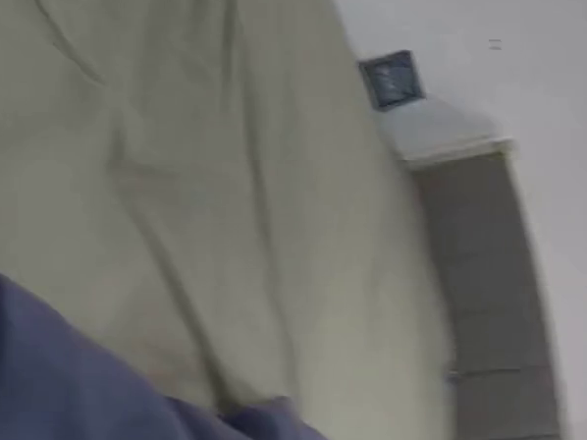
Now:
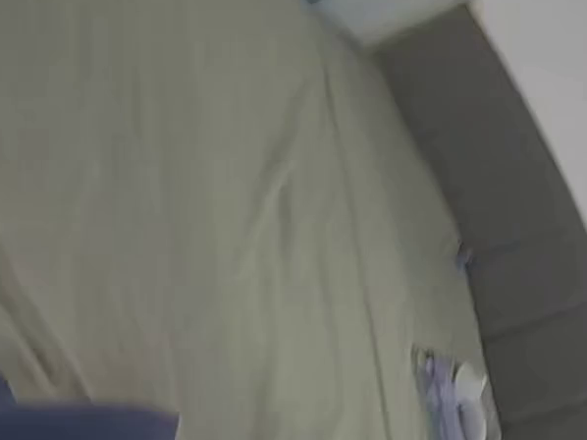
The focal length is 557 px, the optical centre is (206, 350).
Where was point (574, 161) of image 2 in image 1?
[557, 306]
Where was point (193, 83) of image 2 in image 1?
[329, 186]
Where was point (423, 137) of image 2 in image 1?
[439, 254]
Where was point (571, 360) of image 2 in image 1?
out of view
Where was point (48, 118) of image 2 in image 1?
[282, 210]
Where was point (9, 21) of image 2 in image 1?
[264, 108]
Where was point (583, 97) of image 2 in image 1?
[581, 253]
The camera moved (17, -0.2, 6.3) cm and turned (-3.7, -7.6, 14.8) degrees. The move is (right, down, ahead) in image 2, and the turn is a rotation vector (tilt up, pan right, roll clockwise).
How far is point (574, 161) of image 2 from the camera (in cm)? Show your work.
Same point in image 1: (557, 306)
Lens distortion: too large to triangulate
Estimated depth ≈ 125.6 cm
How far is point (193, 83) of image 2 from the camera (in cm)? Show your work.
Same point in image 1: (329, 186)
Lens distortion: too large to triangulate
Estimated depth ≈ 50.4 cm
